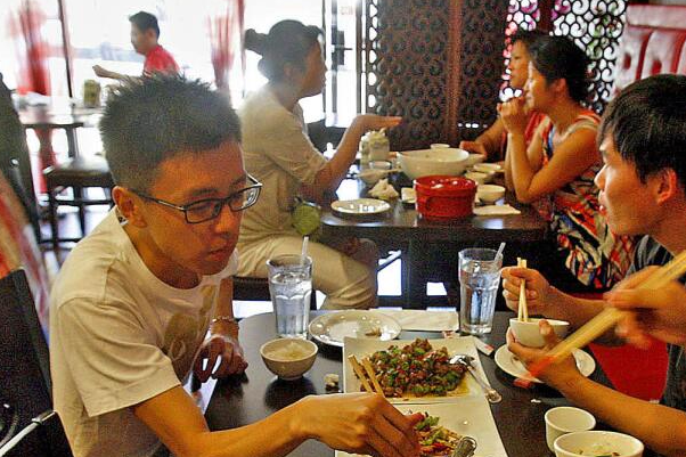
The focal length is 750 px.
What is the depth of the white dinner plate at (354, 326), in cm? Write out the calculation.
Edges: (308, 331), (401, 326)
Real size: about 25.1 cm
Size in the image = sqrt((401 - 308)^2 + (331 - 326)^2) = 93 px
Depth = focal length * real size / size in the image = 750 * 25.1 / 93 = 202.4 cm
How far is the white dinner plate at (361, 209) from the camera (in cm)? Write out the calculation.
Edges: (331, 209), (391, 206)
Real size: about 26.4 cm
Size in the image = sqrt((391 - 331)^2 + (209 - 206)^2) = 60 px
Depth = focal length * real size / size in the image = 750 * 26.4 / 60 = 330.0 cm
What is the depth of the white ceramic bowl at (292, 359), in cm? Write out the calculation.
Edges: (260, 354), (317, 354)
Real size: about 13.5 cm
Size in the image = 317 - 260 = 57 px
Depth = focal length * real size / size in the image = 750 * 13.5 / 57 = 177.6 cm
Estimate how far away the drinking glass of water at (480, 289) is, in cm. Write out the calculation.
Edges: (480, 247), (480, 334)
Real size: about 23.3 cm
Size in the image = 334 - 247 = 87 px
Depth = focal length * real size / size in the image = 750 * 23.3 / 87 = 200.9 cm
